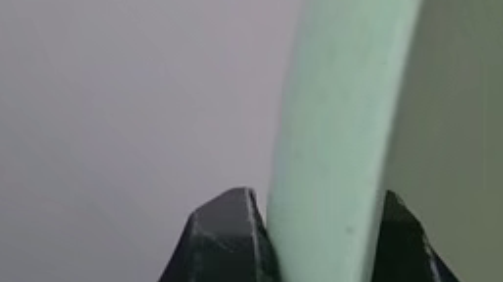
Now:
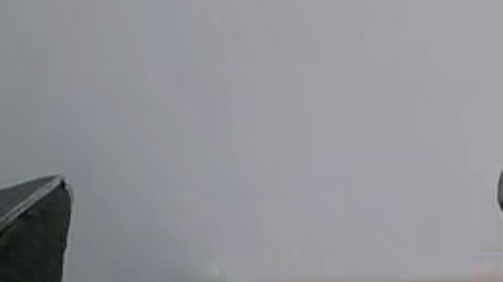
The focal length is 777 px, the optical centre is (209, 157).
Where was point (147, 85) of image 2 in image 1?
[159, 88]
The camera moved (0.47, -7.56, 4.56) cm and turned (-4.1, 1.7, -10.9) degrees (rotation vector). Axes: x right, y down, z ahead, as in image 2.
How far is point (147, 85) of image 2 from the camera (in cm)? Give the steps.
Same point in image 1: (159, 88)
Lens distortion: small
Corrected for the turn = (159, 88) rotated by (4.1, -1.7, 10.9) degrees = (155, 21)
Shift in y = 21 − 85 = -64 px
Pixels from centre = 21 − 157 = -136 px
Depth = (focal length × move down − pixels from centre × move ahead) / shift = (777 × (-7.56) − (-136) × 4.56) / (-64) = (-5874.12 − (-620.16)) / (-64) = -5253.96 / (-64) = 82.1 cm
